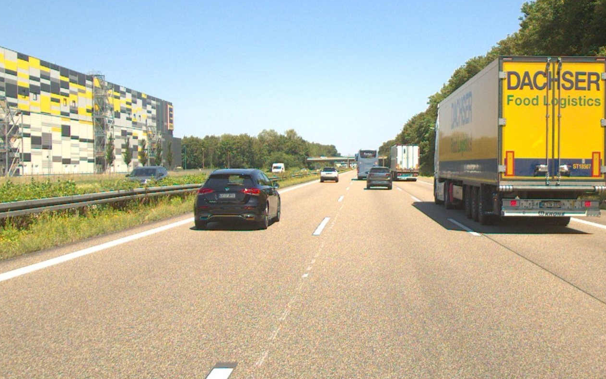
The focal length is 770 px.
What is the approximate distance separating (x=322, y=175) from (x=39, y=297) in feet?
223

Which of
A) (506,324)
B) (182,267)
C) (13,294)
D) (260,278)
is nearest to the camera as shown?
(506,324)

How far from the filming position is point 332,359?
20.4ft

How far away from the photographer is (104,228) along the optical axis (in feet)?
61.2

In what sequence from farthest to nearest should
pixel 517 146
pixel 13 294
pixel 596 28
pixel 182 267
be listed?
1. pixel 596 28
2. pixel 517 146
3. pixel 182 267
4. pixel 13 294

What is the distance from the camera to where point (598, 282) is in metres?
10.1

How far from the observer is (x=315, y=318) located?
796 cm

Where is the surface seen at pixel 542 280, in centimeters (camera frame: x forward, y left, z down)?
(1032, -325, 119)

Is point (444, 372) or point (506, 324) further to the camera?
point (506, 324)

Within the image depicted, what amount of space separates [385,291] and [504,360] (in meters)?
3.53

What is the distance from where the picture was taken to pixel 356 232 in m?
18.1

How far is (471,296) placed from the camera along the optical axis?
930 cm

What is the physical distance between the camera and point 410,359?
6339mm

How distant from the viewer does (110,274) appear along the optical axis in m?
11.4

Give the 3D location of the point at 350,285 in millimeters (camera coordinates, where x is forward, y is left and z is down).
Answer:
(10313, -635, 1208)

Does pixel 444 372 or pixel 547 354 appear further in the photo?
pixel 547 354

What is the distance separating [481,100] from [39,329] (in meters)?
15.0

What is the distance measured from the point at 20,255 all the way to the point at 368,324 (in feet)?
27.3

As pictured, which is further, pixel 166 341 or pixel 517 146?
pixel 517 146

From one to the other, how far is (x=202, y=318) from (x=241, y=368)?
2132 mm

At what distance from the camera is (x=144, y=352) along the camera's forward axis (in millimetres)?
6658

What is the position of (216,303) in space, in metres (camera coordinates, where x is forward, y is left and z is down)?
(8.96, 0.98, 1.23)

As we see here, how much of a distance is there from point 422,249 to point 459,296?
17.0 ft
